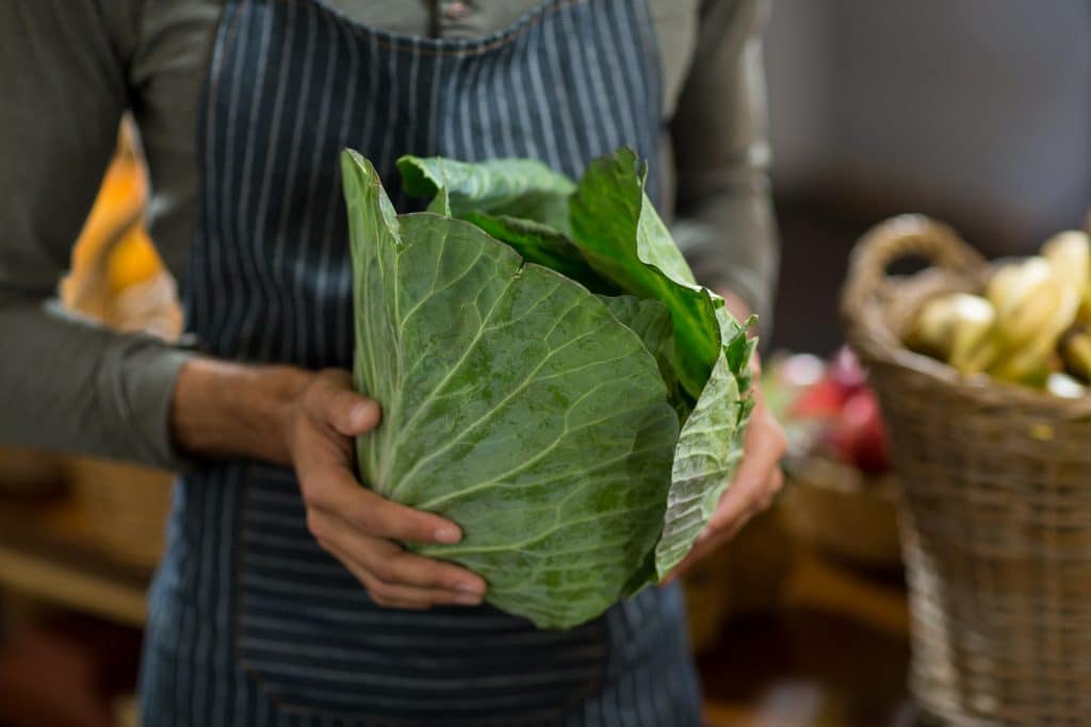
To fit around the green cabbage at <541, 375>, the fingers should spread 23 centimetres.
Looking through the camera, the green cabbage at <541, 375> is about 105 centimetres away.
